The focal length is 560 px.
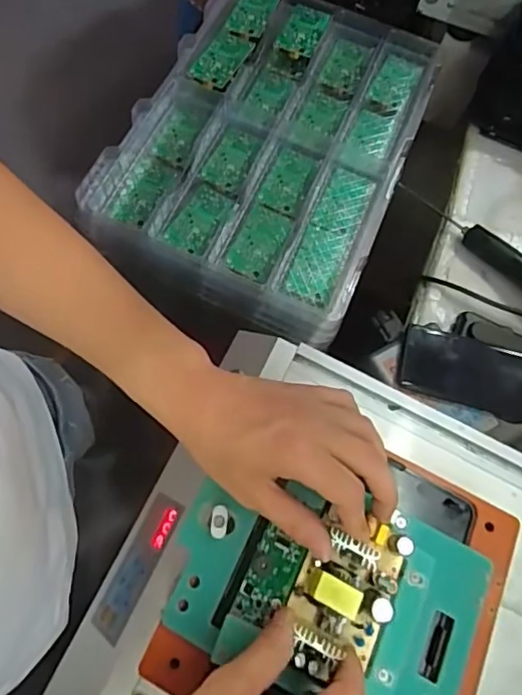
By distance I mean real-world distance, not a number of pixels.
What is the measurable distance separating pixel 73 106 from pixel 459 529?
8.349 feet

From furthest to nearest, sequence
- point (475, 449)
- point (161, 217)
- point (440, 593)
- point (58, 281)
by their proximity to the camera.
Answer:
point (161, 217) → point (475, 449) → point (440, 593) → point (58, 281)

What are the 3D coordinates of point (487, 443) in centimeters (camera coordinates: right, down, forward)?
(19.3, 7.6, 51.0)

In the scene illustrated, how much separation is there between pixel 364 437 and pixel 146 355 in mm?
157

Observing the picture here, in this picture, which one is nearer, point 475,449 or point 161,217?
point 475,449

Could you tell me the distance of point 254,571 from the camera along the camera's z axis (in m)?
0.41

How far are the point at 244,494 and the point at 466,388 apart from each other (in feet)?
1.17

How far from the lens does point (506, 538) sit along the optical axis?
16.95 inches

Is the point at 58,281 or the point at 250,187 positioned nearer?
the point at 58,281

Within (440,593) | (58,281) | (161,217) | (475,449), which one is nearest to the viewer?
(58,281)

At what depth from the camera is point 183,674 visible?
39.7cm

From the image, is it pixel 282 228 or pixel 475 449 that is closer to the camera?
pixel 475 449

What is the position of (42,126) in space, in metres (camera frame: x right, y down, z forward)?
(-1.018, -1.034, 2.427)

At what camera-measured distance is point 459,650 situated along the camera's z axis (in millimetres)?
409

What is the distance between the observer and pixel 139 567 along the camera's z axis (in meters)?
0.48

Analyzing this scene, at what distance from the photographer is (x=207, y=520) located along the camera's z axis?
16.42 inches

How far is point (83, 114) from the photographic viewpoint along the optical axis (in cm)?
240.8

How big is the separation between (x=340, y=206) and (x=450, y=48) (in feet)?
1.20

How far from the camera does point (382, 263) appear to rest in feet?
4.59

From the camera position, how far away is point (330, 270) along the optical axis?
27.68 inches

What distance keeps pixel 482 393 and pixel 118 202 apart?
19.26 inches

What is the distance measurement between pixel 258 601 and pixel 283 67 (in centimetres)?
68.1

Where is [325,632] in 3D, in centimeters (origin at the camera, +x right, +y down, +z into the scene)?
(4.0, 17.5, 39.8)
